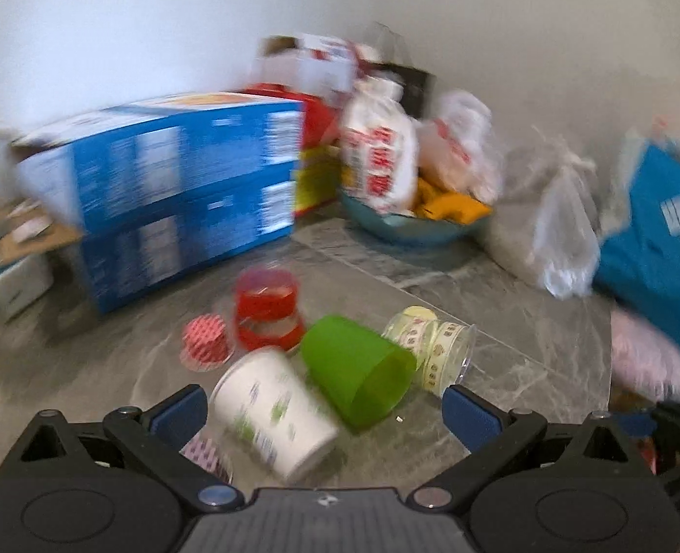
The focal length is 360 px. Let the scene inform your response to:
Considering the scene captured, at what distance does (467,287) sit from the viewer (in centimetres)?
47.7

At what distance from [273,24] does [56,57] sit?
0.449m

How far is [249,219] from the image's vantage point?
474 millimetres

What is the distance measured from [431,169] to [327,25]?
519mm

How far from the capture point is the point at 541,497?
0.051 meters

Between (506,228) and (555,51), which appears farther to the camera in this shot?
(555,51)

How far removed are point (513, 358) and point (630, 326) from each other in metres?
0.309

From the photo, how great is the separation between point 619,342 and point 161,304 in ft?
2.188

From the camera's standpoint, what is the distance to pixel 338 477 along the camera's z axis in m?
0.244

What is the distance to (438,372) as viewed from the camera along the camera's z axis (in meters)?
0.284

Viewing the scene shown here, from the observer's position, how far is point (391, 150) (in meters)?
0.462

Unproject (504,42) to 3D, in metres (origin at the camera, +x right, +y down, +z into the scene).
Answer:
(0.396, -0.564, 0.672)

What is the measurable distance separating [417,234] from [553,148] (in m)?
0.343

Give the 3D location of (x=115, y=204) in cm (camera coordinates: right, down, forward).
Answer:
(-22.3, -7.6, 31.0)

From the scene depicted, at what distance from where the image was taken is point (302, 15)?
67.4cm

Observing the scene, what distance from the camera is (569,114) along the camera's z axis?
65.7 cm

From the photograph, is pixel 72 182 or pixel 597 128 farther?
pixel 597 128

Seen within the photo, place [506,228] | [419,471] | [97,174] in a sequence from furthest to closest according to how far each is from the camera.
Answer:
[506,228], [97,174], [419,471]

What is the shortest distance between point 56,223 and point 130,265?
0.101 metres

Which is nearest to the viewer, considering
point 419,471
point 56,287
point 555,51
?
point 419,471

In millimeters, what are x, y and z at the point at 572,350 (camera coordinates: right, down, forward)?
(296, 88, 388)

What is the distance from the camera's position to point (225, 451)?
24.9 cm

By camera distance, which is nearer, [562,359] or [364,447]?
[364,447]
